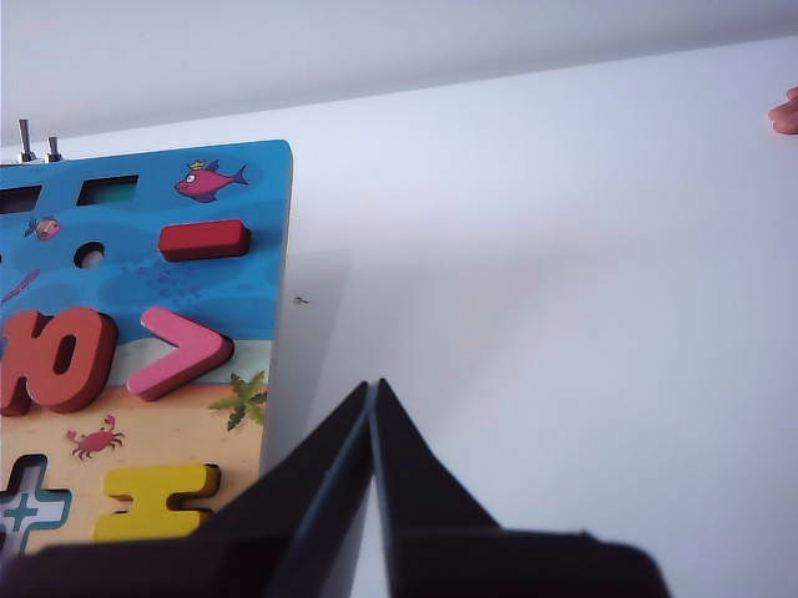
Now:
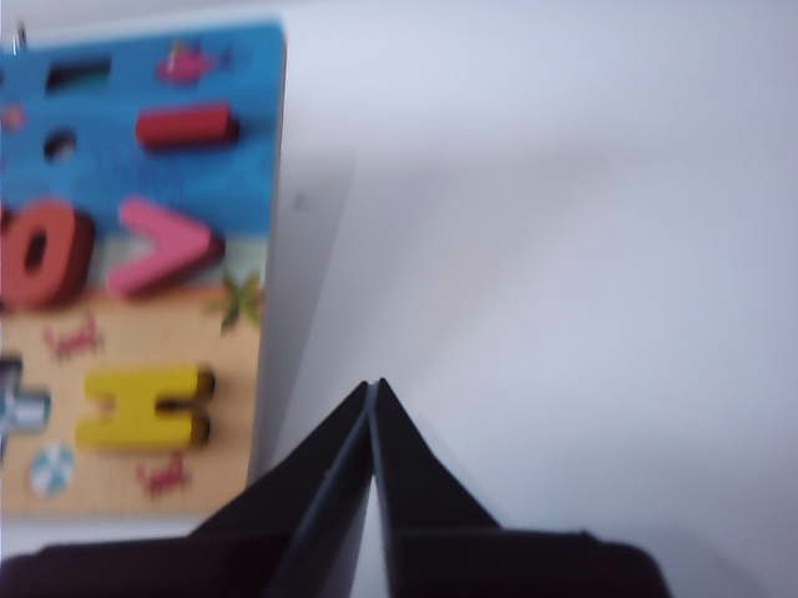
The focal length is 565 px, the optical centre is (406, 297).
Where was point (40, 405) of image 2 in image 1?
[61, 501]
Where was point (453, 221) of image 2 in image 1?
[443, 314]
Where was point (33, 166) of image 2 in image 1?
[64, 275]
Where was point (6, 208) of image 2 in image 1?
[39, 315]
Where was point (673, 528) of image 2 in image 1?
out of view
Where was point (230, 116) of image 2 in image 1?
[243, 229]
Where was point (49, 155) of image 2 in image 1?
[79, 265]
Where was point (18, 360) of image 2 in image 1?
[42, 459]
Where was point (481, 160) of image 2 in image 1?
[469, 256]
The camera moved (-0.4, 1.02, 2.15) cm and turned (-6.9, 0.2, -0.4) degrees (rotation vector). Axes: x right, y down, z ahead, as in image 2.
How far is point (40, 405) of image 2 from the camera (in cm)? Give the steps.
Same point in image 1: (61, 501)
Lens distortion: small
Corrected for the turn = (61, 501) rotated by (6.9, -0.2, 0.4) degrees = (69, 425)
Disparity in x = 69 - 40 = 29 px
Pixels from centre = 69 - 406 = -337 px
Depth = (focal length × move right - pixels from centre × move ahead) / disparity = (565 × (-0.4) - (-337) × 2.15) / 29 = (-226 - (-724.55)) / 29 = 498.55 / 29 = 17.2 cm
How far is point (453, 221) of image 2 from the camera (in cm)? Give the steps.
Same point in image 1: (443, 314)
Lens distortion: small
Corrected for the turn = (443, 314) rotated by (6.9, -0.2, 0.4) degrees = (441, 246)
Disparity in y = 246 - 221 = 25 px
Pixels from centre = 246 - 297 = -51 px
Depth = (focal length × move down - pixels from centre × move ahead) / disparity = (565 × 1.02 - (-51) × 2.15) / 25 = (576.3 - (-109.65)) / 25 = 685.95 / 25 = 27.4 cm
